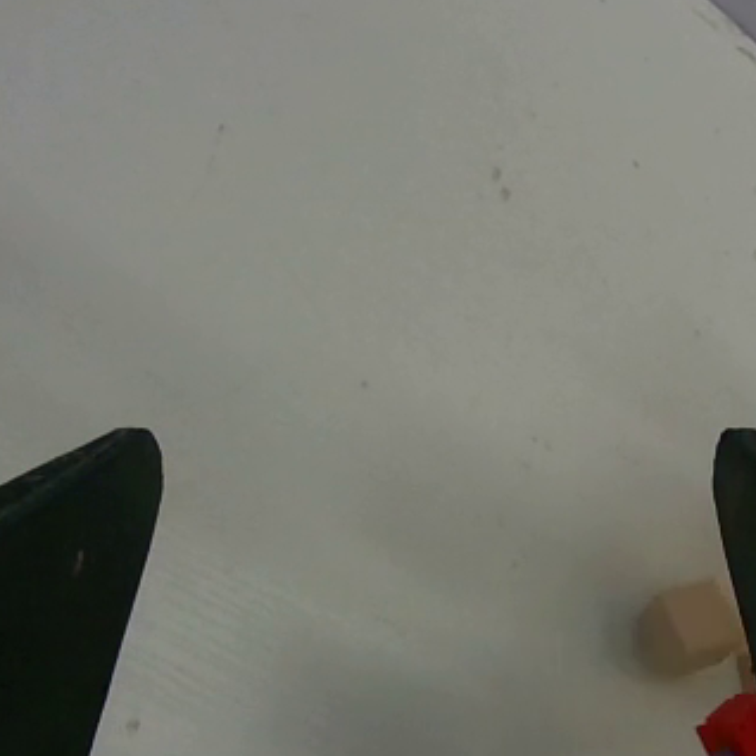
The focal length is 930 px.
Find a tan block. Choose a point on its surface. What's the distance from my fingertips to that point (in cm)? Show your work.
Where the fingertips would meet: pixel (427, 494), depth ~ 14.8 cm
Tan block: pixel (683, 628), depth ~ 44.1 cm
Ahead = object depth - fingertip depth = 44.1 - 14.8 = 29.3 cm
Right of the fingertips ~ 10.6 cm
Down from the fingertips ~ 11.3 cm
Straight-line distance = sqrt(ahead**2 + right**2 + down**2) = sqrt(29.3**2 + 10.6**2 + 11.3**2) = 33.1 cm
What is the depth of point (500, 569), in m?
0.403
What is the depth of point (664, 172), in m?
0.544
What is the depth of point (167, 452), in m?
0.344
